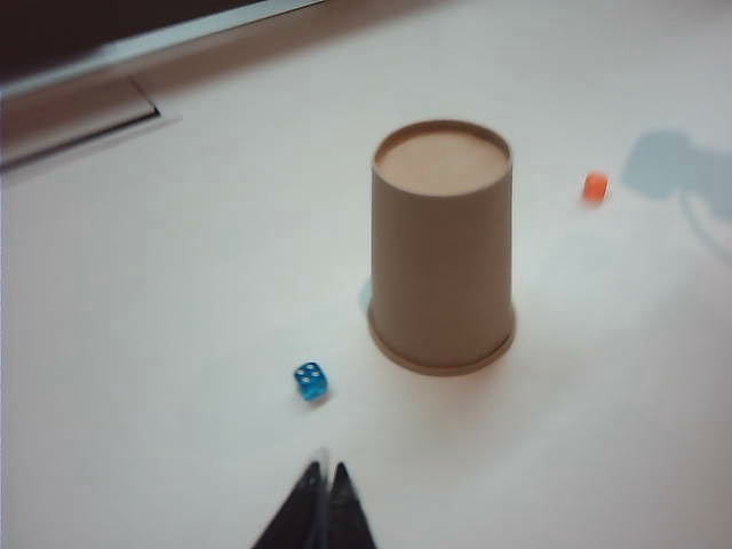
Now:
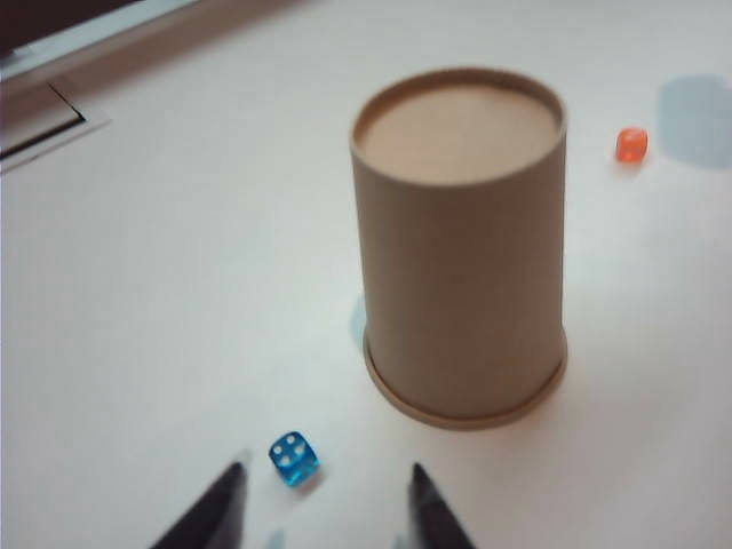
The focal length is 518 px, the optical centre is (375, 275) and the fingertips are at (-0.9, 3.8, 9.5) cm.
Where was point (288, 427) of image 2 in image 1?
[309, 359]
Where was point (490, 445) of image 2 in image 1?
[451, 387]
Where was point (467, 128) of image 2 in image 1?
[451, 160]
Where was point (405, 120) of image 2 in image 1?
[412, 151]
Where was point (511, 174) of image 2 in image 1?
[474, 191]
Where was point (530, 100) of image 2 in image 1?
[493, 146]
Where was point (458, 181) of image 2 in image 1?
[439, 193]
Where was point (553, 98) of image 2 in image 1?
[506, 147]
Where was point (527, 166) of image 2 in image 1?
[485, 186]
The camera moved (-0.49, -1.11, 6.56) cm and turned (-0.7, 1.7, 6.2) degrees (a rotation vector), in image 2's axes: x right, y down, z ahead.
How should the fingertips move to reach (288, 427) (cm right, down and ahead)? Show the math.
Same point in image 1: (309, 359)
Lens distortion: small
Corrected for the turn = (309, 359) rotated by (0.7, -1.7, -6.2) degrees = (303, 360)
Parallax in y = 360 - 427 = -67 px
Pixels from centre = 360 - 275 = 85 px
Depth = (focal length · move down - pixels from centre · move ahead) / parallax = (518 · (-1.11) - 85 · 6.56) / (-67) = (-574.98 - 557.6) / (-67) = -1132.58 / (-67) = 16.9 cm
Right of the camera = (x - centre x) · depth / focal length = (288 - 375) · 16.9 / 518 = -2.8 cm
Down from the camera = (y - centre y) · depth / focal length = (427 - 275) · 16.9 / 518 = 5.0 cm
Offset = (right, down, depth) - fingertips = (-2.8, 5.0, 16.9) - (-0.9, 3.8, 9.5) = (-1.9, 1.2, 7.4) cm
Would the fingertips close on that exact spot? no
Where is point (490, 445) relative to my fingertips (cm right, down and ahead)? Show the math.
Same point in image 1: (451, 387)
Lens distortion: small
Corrected for the turn = (451, 387) rotated by (0.7, -1.7, -6.2) degrees = (446, 372)
Parallax in y = 372 - 445 = -73 px
Pixels from centre = 372 - 275 = 97 px
Depth = (focal length · move down - pixels from centre · move ahead) / parallax = (518 · (-1.11) - 97 · 6.56) / (-73) = (-574.98 - 636.32) / (-73) = -1211.3 / (-73) = 16.6 cm
Right of the camera = (x - centre x) · depth / focal length = (490 - 375) · 16.6 / 518 = 3.7 cm
Down from the camera = (y - centre y) · depth / focal length = (445 - 275) · 16.6 / 518 = 5.4 cm
Offset = (right, down, depth) - fingertips = (3.7, 5.4, 16.6) - (-0.9, 3.8, 9.5) = (4.6, 1.6, 7.1) cm
Would the fingertips close on that exact spot? no
